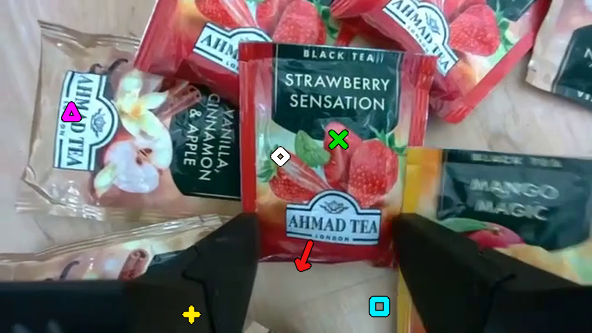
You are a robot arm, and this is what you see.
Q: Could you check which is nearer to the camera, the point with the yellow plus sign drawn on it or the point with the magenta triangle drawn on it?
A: The point with the yellow plus sign drawn on it.
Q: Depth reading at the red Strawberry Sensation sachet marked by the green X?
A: Roughly 89 millimetres.
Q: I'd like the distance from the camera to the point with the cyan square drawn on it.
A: Roughly 106 millimetres.
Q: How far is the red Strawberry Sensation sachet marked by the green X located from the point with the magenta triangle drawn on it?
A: Roughly 91 millimetres.
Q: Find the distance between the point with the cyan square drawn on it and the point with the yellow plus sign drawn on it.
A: Roughly 76 millimetres.
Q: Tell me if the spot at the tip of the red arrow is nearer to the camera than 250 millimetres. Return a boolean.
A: True
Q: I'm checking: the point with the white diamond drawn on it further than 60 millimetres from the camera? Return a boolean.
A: True
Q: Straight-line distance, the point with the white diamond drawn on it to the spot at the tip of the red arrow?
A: Roughly 42 millimetres.
